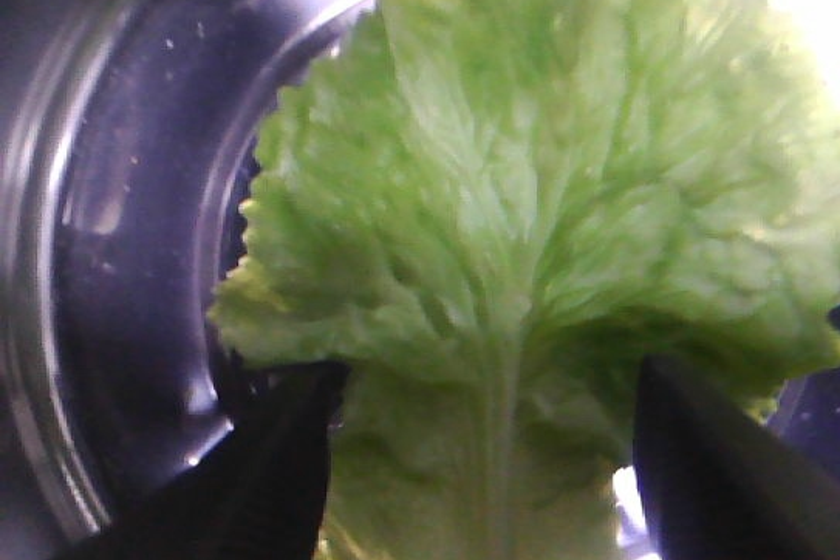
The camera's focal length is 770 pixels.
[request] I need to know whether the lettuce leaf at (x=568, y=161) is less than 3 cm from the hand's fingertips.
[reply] nope
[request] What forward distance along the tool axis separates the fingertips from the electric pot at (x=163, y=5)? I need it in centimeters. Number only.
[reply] 6.1
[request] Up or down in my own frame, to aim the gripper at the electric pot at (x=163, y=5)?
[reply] up
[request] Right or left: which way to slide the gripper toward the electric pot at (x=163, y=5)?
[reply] left
